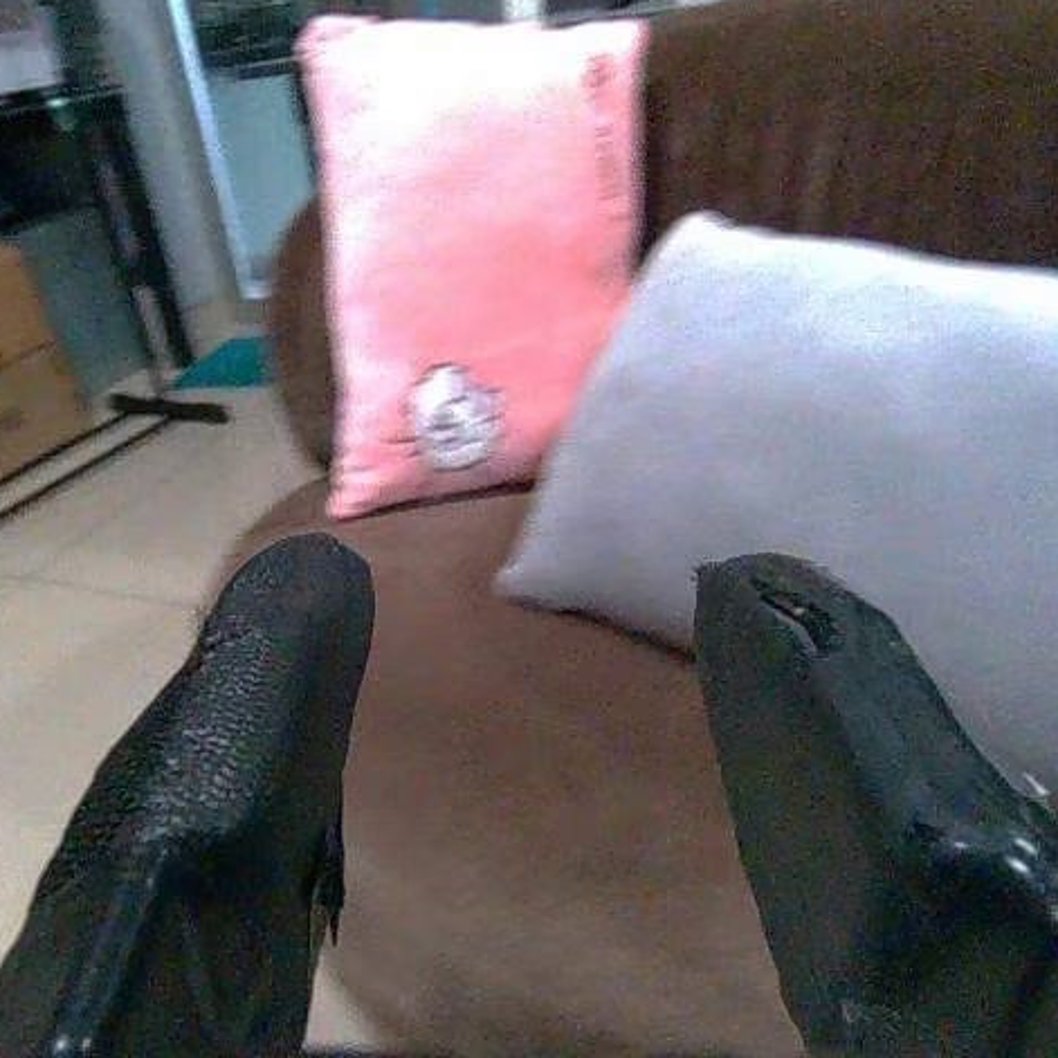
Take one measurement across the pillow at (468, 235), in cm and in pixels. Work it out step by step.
True size ≈ 36.1 cm
Edges: (462, 491), (473, 26)
Apparent size = √((473 - 462)² + (491 - 26)²) = 465 px
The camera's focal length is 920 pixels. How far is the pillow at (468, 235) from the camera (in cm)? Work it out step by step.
Depth = focal length · true size / apparent size = 920 · 36.1 / 465 = 71.4 cm
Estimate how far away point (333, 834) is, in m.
0.083
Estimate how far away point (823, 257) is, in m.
0.490
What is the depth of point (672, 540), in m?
0.488
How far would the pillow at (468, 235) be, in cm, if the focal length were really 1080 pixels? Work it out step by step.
Depth = focal length · true size / apparent size = 1080 · 36.1 / 465 = 83.8 cm
